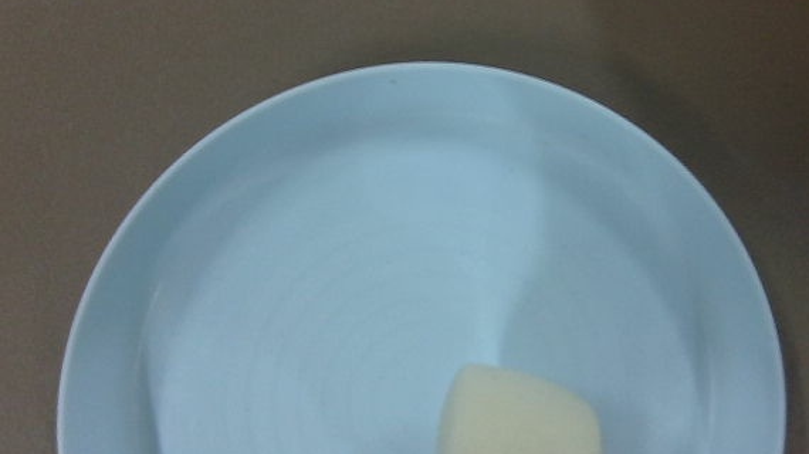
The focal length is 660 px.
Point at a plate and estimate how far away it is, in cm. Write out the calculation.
Location: (355, 271)
Opposite edges: (84, 295), (764, 295)
Size in the image = 764 - 84 = 680 px
True size ~ 17.1 cm
Depth = focal length * true size / size in the image = 660 * 17.1 / 680 = 16.6 cm
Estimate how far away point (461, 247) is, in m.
0.185
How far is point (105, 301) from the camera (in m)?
0.165
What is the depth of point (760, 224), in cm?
19.1
